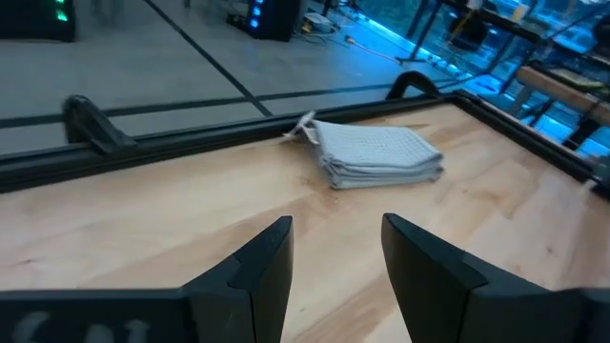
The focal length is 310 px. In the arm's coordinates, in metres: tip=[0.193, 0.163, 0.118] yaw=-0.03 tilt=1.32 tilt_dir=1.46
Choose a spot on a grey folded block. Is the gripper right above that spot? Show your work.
Grey folded block: pixel (376, 155)
Where the gripper would land: below the image
Error right in the image ≈ 0.111 m
Error up in the image ≈ 0.257 m
Image right, in the arm's axes = (cos(yaw), sin(yaw)) = (cos(-0.03), sin(-0.03)) = (1.000, -0.030)
Image up, in the arm's axes = (-sin(yaw), cos(yaw)) = (0.030, 1.000)
Move = error right × image right + error up × image up = 0.111 × (1.000, -0.030) + 0.257 × (0.030, 1.000) = (0.119, 0.254) m
Goal = tip + move = (0.193, 0.163) + (0.119, 0.254) = (0.312, 0.417) m
Distance to move = √(0.119² + 0.254²) = 0.280 m
Lined up (within 0.02 m)? 0.280 ≥ 0.02, so no
